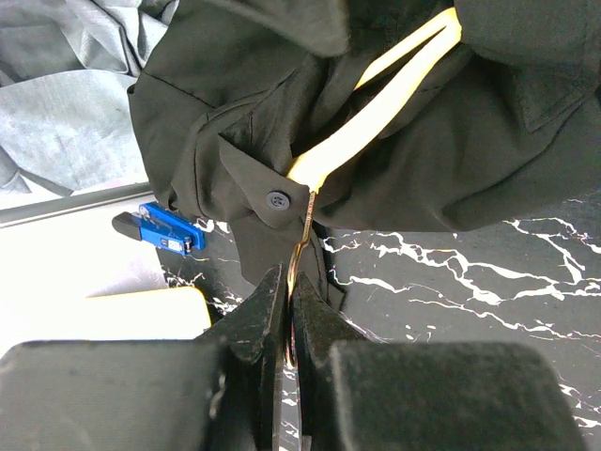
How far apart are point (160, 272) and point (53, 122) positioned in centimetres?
32.4

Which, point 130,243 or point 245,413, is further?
point 130,243

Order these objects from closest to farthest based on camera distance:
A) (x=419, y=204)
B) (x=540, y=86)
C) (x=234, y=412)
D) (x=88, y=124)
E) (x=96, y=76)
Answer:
(x=234, y=412)
(x=540, y=86)
(x=419, y=204)
(x=96, y=76)
(x=88, y=124)

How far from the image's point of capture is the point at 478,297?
1.003 feet

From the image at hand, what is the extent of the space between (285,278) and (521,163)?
195mm

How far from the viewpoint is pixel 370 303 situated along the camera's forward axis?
1.245ft

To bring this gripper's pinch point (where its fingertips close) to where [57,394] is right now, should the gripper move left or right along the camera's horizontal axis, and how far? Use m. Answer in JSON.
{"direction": "left", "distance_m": 0.018}

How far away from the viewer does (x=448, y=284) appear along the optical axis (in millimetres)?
319

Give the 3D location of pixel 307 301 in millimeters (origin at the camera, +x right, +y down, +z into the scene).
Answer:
(4, 20, 103)

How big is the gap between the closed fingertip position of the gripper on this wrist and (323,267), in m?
0.24

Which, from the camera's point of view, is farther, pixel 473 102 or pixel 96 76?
pixel 96 76

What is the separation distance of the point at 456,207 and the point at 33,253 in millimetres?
555

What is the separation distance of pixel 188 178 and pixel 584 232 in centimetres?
28.0

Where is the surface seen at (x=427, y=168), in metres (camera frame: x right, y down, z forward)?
(0.096, -0.043, 0.263)

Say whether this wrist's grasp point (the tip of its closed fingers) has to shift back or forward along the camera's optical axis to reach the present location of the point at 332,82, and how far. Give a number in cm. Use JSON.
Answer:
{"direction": "forward", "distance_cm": 4.4}

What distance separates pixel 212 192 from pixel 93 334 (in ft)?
1.44

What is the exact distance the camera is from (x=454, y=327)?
1.079ft

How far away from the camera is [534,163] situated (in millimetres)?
245

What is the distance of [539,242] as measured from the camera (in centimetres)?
26.3

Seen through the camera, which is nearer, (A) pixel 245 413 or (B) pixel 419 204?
(A) pixel 245 413

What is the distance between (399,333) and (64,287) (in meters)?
0.49

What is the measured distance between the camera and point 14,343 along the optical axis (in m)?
0.51

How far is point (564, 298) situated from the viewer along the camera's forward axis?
0.27 meters

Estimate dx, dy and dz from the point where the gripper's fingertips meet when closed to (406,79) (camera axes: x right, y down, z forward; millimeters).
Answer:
(55, -89, 24)

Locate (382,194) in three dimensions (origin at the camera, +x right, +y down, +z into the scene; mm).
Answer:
(70, -26, 290)

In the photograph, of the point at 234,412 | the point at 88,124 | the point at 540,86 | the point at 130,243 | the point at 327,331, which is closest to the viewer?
the point at 234,412

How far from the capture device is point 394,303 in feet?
1.18
